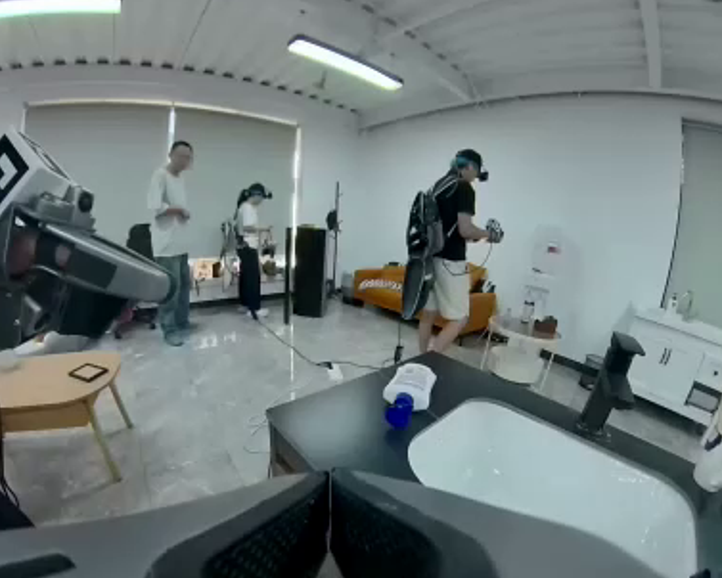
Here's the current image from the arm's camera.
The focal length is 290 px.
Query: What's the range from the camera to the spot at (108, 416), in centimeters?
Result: 122.1cm
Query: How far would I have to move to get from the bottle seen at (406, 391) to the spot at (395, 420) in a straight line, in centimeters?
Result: 6.0cm
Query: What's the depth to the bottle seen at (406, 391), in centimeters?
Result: 45.6cm
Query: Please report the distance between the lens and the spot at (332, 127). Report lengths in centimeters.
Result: 422.1cm
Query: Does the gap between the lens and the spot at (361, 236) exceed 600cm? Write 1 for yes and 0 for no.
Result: 0
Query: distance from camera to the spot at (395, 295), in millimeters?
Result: 3516mm
